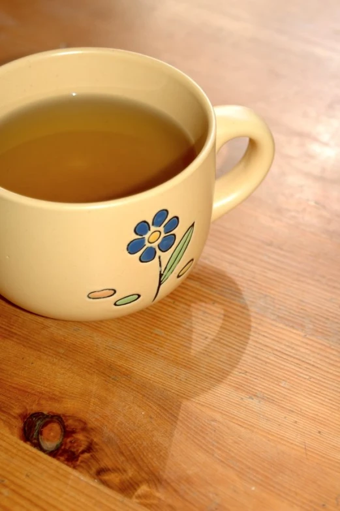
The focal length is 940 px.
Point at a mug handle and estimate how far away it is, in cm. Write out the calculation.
Pixel: (248, 162)
Edge pixels: (233, 207), (247, 108)
Span in pixels = sqrt((247 - 233)^2 + (207 - 108)^2) = 100 px
True span ≈ 4.2 cm
Distance from the camera = focal length * true span / span in pixels = 940 * 4.2 / 100 = 39.5 cm
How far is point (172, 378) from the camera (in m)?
0.38
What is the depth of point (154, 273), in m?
0.36
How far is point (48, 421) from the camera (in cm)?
36.8
